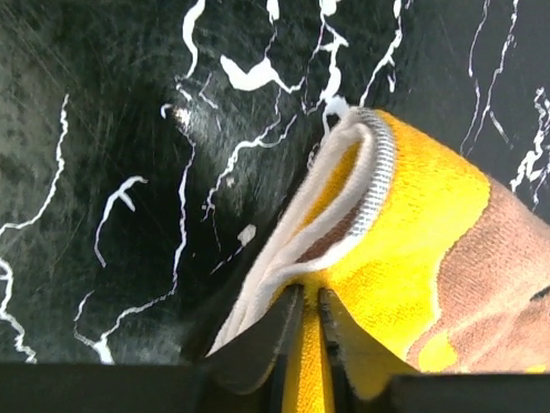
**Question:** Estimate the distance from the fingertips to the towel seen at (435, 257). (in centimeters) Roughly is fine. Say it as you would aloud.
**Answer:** five centimetres

